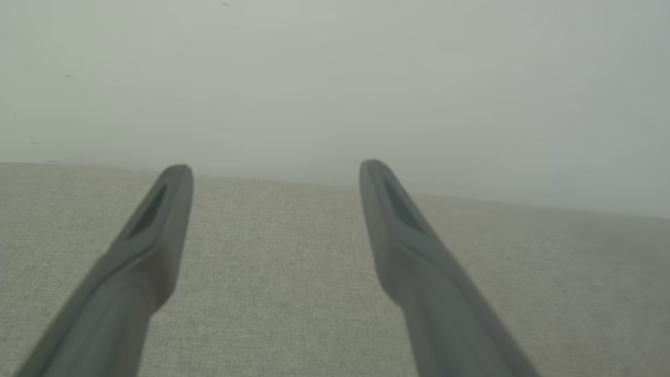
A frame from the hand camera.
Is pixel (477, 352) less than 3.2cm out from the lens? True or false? false
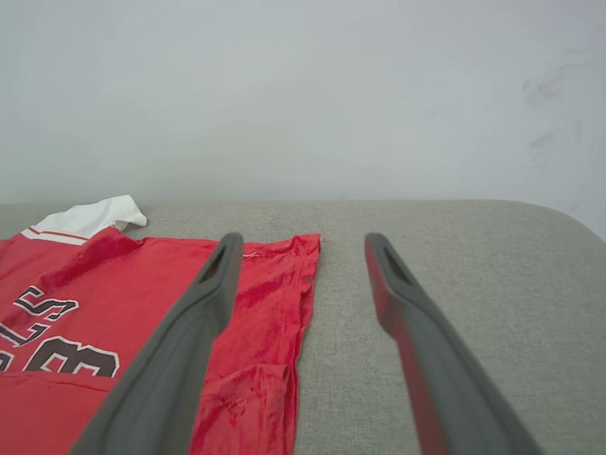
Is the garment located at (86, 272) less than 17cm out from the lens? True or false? false
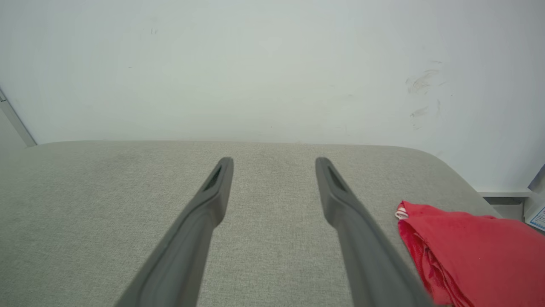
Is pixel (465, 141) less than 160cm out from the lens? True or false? true
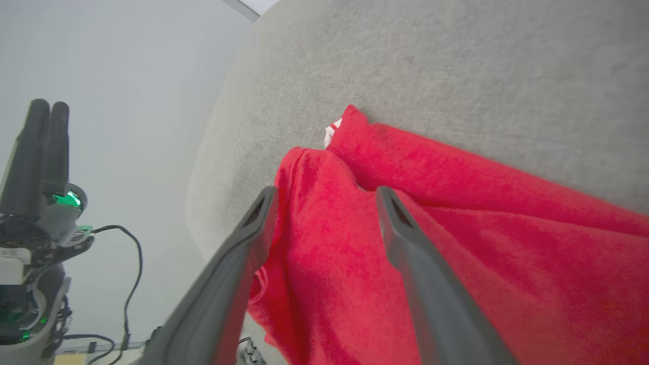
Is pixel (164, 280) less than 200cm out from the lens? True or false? true
